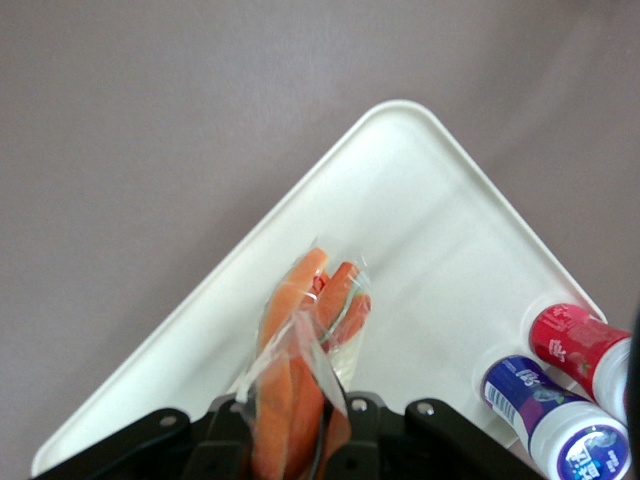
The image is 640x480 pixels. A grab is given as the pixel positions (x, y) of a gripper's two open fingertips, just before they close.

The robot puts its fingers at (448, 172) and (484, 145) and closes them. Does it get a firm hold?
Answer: Yes

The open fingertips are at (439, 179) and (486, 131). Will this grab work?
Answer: Yes

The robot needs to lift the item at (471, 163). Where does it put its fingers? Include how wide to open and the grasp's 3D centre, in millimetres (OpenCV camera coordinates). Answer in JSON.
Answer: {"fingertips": [[450, 171], [478, 143]], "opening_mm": 27, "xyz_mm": [97, -58, 266]}

